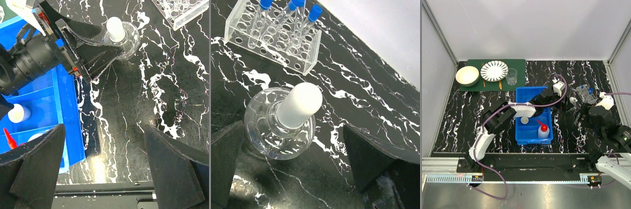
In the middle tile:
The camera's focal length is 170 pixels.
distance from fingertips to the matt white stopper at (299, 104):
3.0 cm
